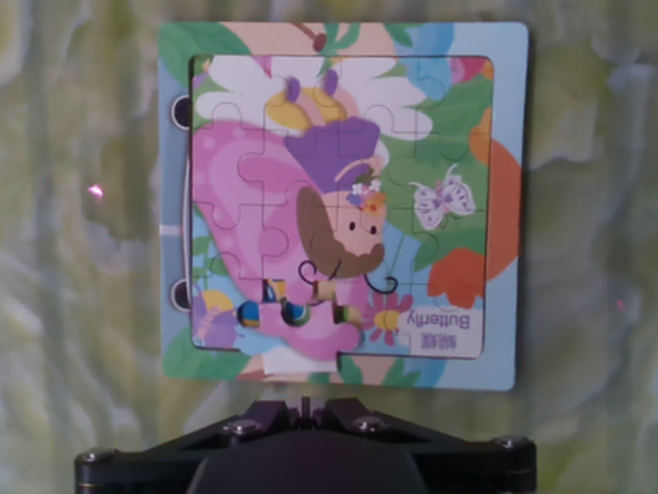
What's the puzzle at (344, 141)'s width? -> 14.6 centimeters
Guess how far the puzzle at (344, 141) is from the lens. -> 26.4 centimeters
